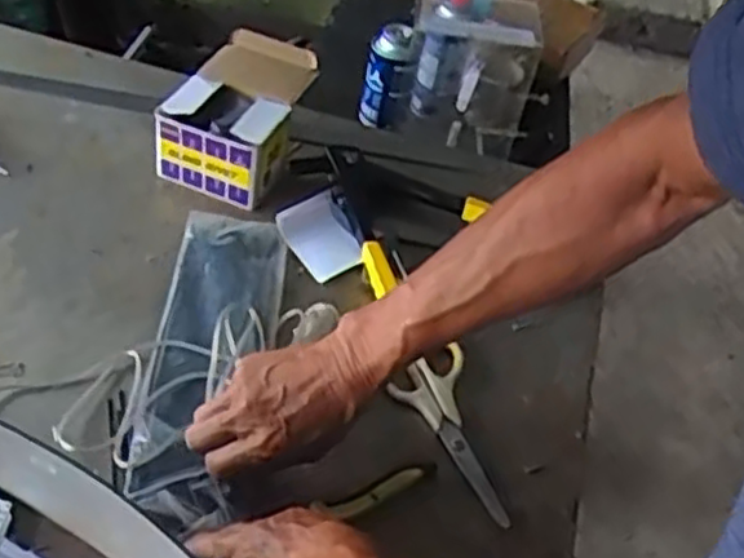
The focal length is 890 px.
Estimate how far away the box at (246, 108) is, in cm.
92.8
